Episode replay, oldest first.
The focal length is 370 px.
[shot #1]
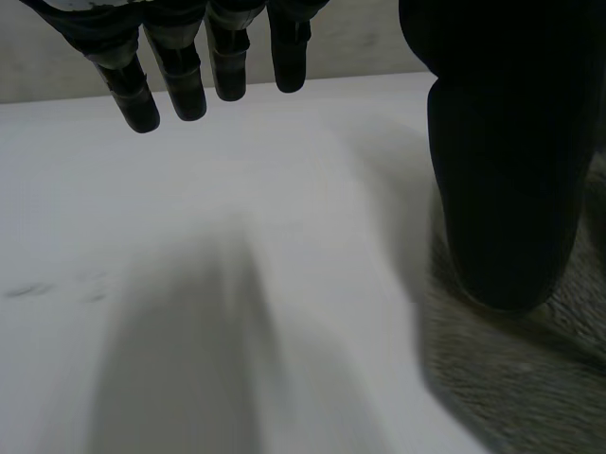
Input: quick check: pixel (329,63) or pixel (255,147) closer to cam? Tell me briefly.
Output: Looks like pixel (255,147).
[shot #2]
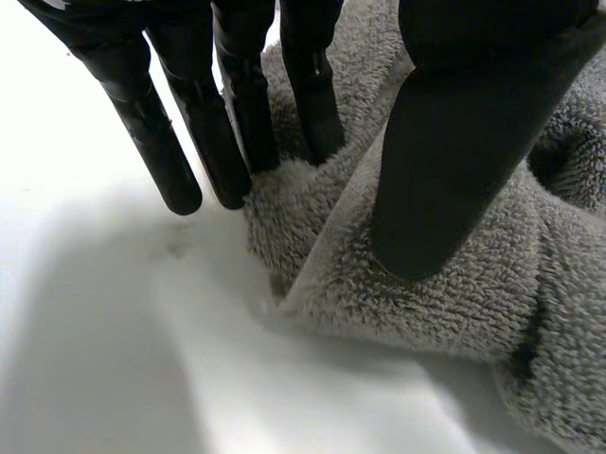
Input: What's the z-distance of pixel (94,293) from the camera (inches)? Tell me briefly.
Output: Maybe 8.3 in.
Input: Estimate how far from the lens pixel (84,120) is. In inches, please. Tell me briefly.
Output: Looks like 12.1 in.
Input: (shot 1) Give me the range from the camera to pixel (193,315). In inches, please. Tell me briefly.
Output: Estimated at 11.4 in.
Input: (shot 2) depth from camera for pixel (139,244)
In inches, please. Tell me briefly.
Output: It's about 9.2 in away.
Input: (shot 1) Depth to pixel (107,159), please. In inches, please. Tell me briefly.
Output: I'd say 18.8 in.
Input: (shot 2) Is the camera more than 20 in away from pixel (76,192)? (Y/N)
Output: N
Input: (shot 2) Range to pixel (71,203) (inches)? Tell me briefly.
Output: Depth: 9.7 in.
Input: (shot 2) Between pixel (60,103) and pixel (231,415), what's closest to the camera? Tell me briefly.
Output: Looks like pixel (231,415).
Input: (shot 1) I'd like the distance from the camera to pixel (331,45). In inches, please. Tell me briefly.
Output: Its depth is about 29.9 in.
